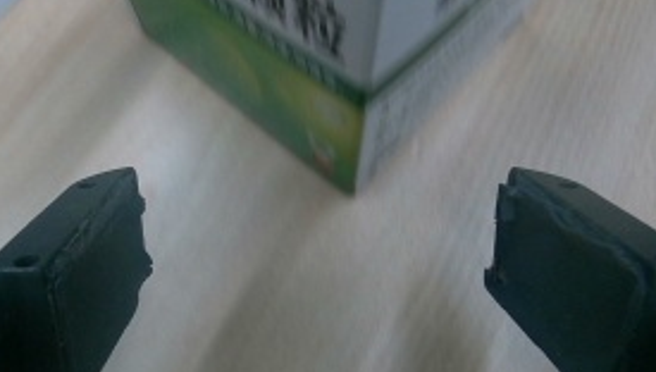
(1) What is the Euclidean distance between pixel x=87, y=13 and pixel x=499, y=242?
(a) 6.4cm (b) 30.2cm (c) 14.0cm
Solution: (c) 14.0cm
(2) Tell me the depth offset from pixel x=499, y=242 to pixel x=106, y=5.
(a) 9.2cm (b) 3.7cm (c) 5.8cm
Solution: (c) 5.8cm
(3) Tell me the distance from the camera to pixel x=392, y=91.
(a) 50.3cm (b) 23.1cm (c) 10.6cm
Solution: (c) 10.6cm
(4) the depth at pixel x=87, y=13?
(a) 23.3cm (b) 16.0cm
Solution: (b) 16.0cm
(5) Compute the depth of pixel x=494, y=120 in camera coordinates.
(a) 7.5cm (b) 14.4cm
Solution: (b) 14.4cm
